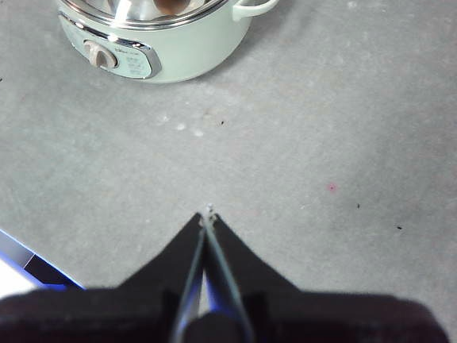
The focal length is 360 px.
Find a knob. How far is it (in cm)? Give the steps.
Pixel: (100, 56)
Edge pixels: (85, 48), (115, 65)
Apparent span = √((115 - 85)² + (65 - 48)²) = 34 px
Physical span ≈ 3.7 cm
Distance from the camera = focal length × physical span / apparent span = 360 × 3.7 / 34 = 39.2 cm
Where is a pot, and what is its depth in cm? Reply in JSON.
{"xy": [138, 29], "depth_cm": 34.9}
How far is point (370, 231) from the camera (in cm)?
42.5
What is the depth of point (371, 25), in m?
0.496
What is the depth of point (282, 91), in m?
0.472
